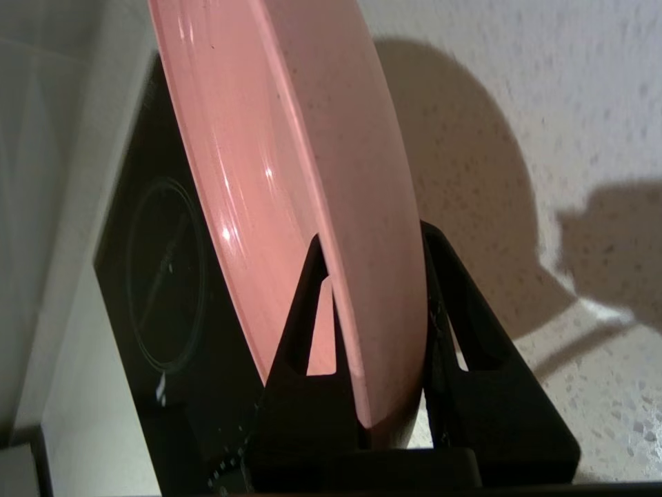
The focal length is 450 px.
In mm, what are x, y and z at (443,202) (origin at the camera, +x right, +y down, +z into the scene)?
(56, -23, 223)

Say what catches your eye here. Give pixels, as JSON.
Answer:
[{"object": "pink plate", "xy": [287, 172]}, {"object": "counter", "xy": [591, 103]}]

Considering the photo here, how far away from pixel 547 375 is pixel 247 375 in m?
0.22

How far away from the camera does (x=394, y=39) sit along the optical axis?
0.24 metres

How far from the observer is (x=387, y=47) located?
249mm

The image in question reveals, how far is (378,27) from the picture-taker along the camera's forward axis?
0.832 ft

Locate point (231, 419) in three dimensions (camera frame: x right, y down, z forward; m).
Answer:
(-0.079, 0.134, 0.353)

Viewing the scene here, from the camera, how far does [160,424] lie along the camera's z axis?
1.485 ft

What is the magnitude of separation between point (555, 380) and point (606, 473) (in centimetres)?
3.7

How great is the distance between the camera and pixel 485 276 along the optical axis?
8.12 inches

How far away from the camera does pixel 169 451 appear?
17.21 inches

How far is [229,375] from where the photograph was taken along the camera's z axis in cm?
35.8

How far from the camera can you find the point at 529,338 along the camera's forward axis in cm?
19.1
